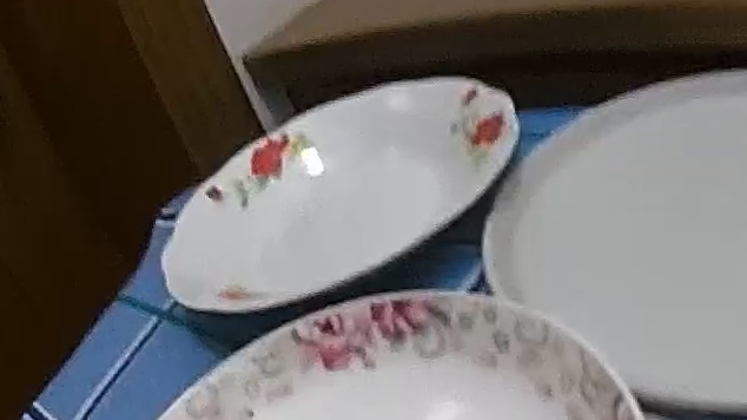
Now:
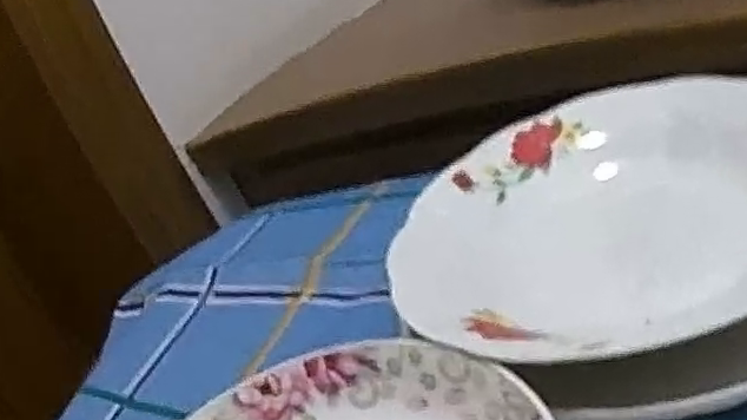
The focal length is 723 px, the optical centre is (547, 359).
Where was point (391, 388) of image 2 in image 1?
[460, 342]
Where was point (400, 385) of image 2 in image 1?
[469, 339]
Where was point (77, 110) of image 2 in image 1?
[135, 12]
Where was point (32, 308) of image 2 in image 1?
[66, 206]
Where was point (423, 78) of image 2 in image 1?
[501, 18]
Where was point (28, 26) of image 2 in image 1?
out of view
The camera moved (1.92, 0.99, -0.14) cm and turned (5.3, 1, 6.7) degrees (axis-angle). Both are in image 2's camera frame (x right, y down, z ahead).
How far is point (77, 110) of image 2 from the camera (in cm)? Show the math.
Match in image 1: (135, 12)
Lens distortion: too large to triangulate
Depth ≈ 38.9 cm
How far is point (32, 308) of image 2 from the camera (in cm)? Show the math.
Match in image 1: (66, 206)
Lens distortion: too large to triangulate
Depth ≈ 54.0 cm
